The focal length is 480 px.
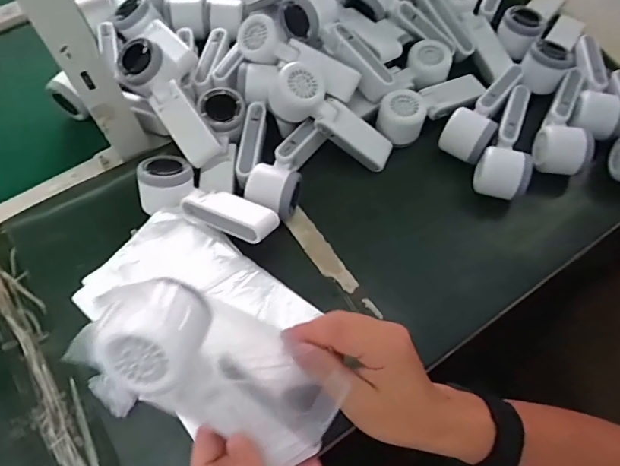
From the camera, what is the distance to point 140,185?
53.1 cm

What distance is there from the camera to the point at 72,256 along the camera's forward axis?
0.535 meters

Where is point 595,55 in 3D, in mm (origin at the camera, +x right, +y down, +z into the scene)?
(375, -234, 607)

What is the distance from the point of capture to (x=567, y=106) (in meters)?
0.591

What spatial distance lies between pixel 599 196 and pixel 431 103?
248 mm

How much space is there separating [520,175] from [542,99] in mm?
134

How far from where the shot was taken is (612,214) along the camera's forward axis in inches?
23.51

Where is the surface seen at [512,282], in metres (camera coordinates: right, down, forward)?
(0.242, 0.059, 0.559)

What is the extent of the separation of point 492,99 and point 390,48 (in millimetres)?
145

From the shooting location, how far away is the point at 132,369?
29.4cm

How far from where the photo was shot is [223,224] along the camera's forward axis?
0.500 meters

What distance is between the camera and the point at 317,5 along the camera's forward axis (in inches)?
23.01

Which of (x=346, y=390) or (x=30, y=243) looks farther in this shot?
(x=30, y=243)

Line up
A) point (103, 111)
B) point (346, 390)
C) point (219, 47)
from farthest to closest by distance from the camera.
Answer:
point (219, 47) > point (103, 111) > point (346, 390)

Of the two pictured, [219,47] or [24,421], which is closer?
[24,421]

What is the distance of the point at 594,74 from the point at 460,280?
1.050ft

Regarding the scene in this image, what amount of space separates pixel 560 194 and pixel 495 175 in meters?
0.114

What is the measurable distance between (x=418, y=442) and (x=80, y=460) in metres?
0.326

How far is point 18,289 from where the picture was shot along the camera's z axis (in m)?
0.529

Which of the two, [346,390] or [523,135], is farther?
[523,135]

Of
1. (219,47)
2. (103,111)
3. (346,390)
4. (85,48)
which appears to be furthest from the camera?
(219,47)

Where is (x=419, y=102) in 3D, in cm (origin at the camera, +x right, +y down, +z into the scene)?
(13.6, -16.2, 58.3)

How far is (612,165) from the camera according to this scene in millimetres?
578
